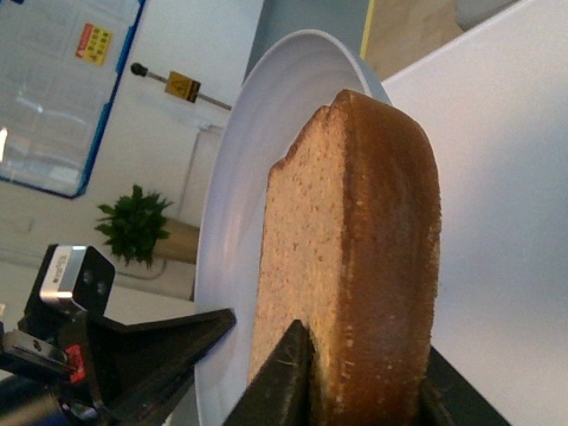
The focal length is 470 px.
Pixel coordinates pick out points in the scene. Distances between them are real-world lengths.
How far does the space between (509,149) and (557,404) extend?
26.8cm

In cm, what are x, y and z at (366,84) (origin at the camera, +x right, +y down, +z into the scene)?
(2.4, -3.8, 14.0)

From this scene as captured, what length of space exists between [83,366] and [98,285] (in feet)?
0.234

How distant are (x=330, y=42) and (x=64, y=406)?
22.2 centimetres

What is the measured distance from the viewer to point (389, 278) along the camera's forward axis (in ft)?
0.246

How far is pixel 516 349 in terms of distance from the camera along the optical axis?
1.393ft

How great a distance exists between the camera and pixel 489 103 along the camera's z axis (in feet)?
1.835

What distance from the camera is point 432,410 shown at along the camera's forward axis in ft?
0.237

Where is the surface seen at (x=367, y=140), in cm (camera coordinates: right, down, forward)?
(1.5, -1.3, 8.2)

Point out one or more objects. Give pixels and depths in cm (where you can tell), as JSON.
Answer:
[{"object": "plate", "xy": [236, 180], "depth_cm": 28.0}, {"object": "bread", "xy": [348, 215], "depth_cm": 7.7}, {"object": "potted plant", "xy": [136, 221]}, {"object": "wall poster", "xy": [42, 62]}]

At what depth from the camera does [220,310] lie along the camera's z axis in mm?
260

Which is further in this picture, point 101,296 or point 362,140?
point 101,296

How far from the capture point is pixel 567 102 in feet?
1.509

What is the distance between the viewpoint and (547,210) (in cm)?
44.3

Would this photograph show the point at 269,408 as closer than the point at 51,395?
Yes

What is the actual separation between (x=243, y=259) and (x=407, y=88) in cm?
54.7

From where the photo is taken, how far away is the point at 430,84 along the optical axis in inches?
26.57

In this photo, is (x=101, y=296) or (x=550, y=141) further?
(x=550, y=141)
